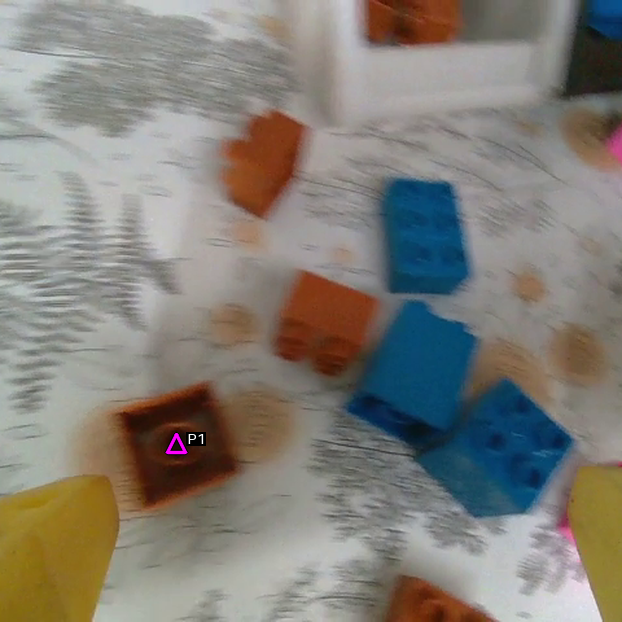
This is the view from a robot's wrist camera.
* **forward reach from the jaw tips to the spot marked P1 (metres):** 0.055
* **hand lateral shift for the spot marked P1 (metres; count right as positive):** -0.051
